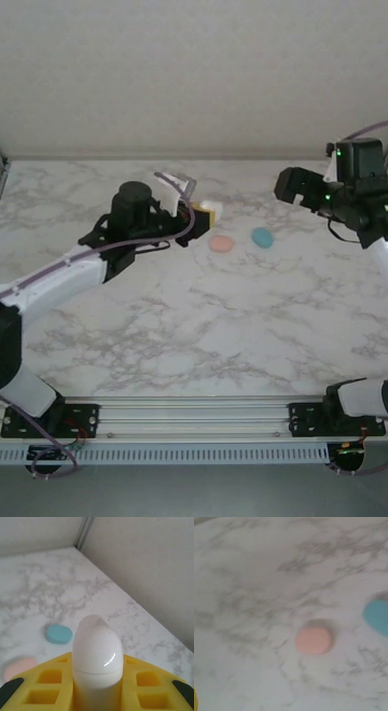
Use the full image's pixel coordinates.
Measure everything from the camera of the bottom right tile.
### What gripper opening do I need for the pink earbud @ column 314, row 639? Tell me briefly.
For the pink earbud @ column 314, row 639, the width is 4.1 cm.

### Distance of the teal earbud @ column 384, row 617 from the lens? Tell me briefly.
Along the camera's viewing axis, the teal earbud @ column 384, row 617 is 39.1 cm out.

